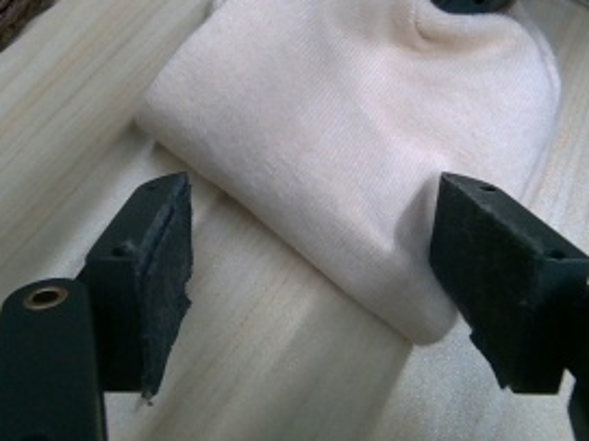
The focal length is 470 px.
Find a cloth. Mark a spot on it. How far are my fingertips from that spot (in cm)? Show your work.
Where the fingertips would meet: at (311, 211), depth ≈ 11.4 cm
Cloth: at (337, 92), depth ≈ 9.5 cm
Forward = object depth − fingertip depth = 9.5 − 11.4 = -1.9 cm
Right of the fingertips ≈ 0.4 cm
Down from the fingertips ≈ -2.5 cm
Total distance = √(forward² + right² + down²) = √((-1.9)² + 0.4² + (-2.5)²) = 3.2 cm
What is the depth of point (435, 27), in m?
0.100
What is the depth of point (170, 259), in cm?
7.7
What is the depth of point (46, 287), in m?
0.063
